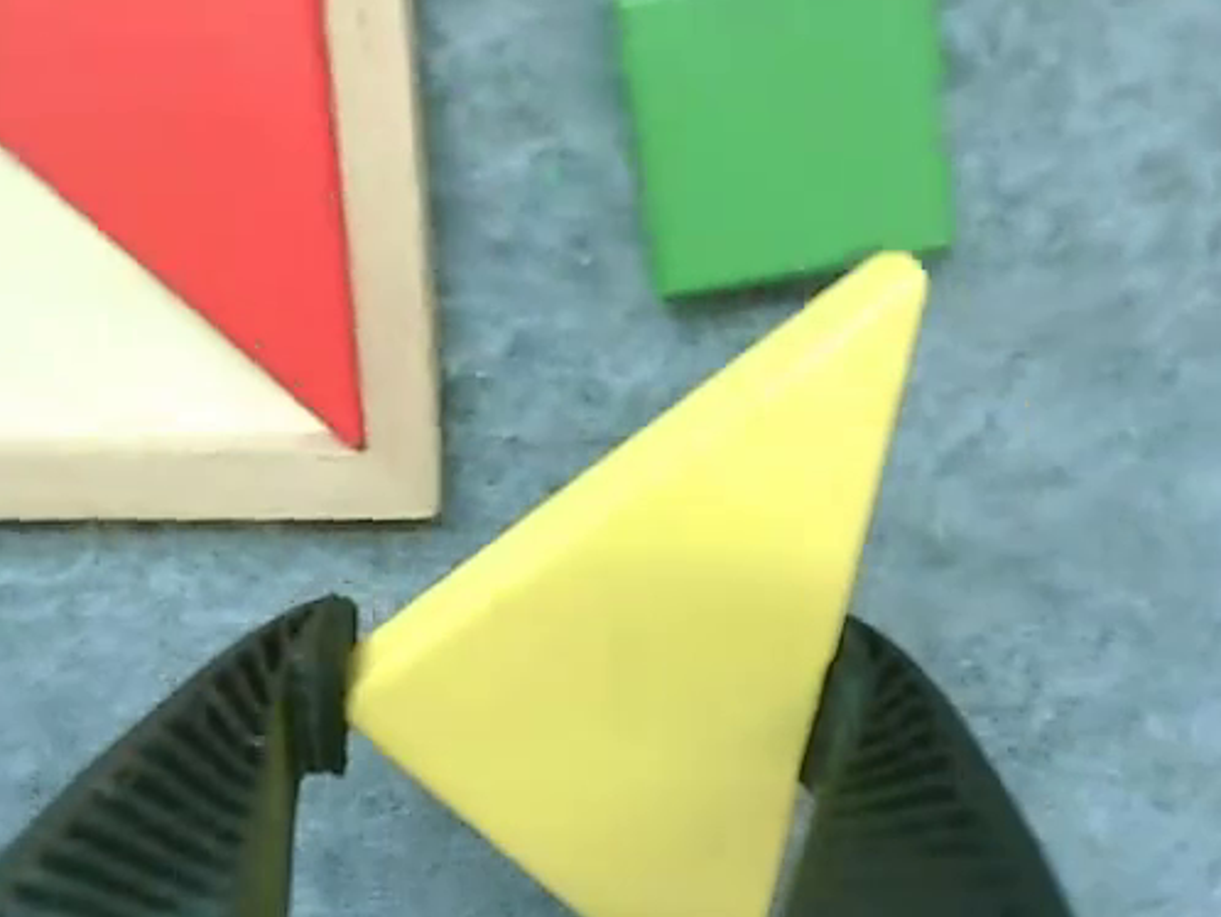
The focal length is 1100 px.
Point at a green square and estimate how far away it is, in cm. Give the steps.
Pixel: (785, 77)
Endpoints: (635, 138), (936, 97)
Size in pixels = √((936 - 635)² + (138 - 97)²) = 304 px
Physical size ≈ 3.3 cm
Distance = focal length × physical size / size in pixels = 1100 × 3.3 / 304 = 11.9 cm
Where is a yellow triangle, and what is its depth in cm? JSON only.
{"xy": [601, 690], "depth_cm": 11.1}
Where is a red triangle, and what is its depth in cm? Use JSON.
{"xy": [138, 47], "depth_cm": 12.7}
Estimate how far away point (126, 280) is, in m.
0.144
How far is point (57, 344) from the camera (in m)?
0.148
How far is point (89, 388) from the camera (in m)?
0.150
